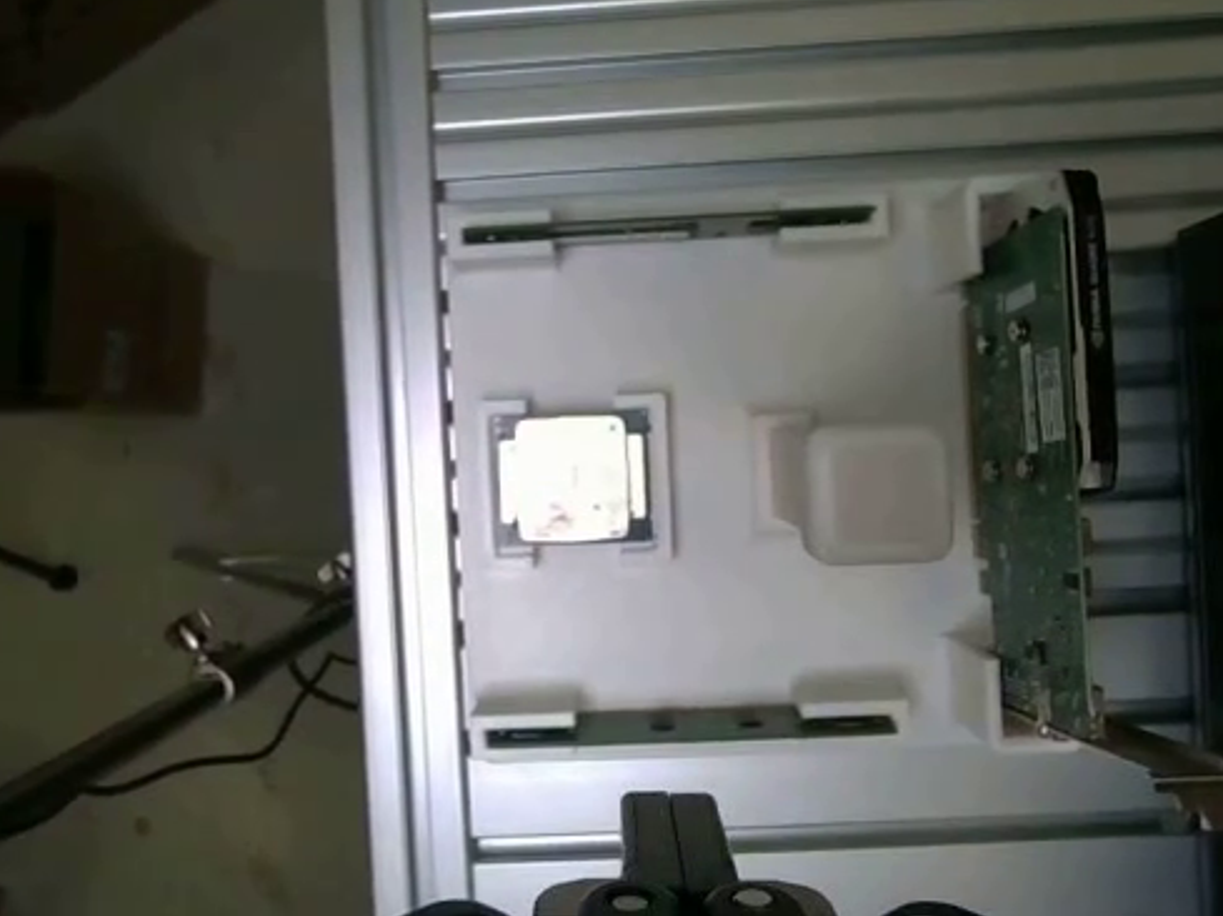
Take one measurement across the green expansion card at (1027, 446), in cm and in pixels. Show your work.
True size ≈ 14.5 cm
Endpoints: (1014, 231), (1046, 725)
Apparent size = sqrt((1046 - 1014)^2 + (725 - 231)^2) = 495 px
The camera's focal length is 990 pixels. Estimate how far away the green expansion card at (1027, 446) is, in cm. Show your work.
Distance = focal length * true size / apparent size = 990 * 14.5 / 495 = 29.0 cm
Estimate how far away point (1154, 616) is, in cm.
34.4
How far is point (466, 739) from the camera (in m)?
0.359
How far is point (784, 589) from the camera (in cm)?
34.2
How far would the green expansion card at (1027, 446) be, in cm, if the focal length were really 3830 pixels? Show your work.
Distance = focal length * true size / apparent size = 3830 * 14.5 / 495 = 112.2 cm
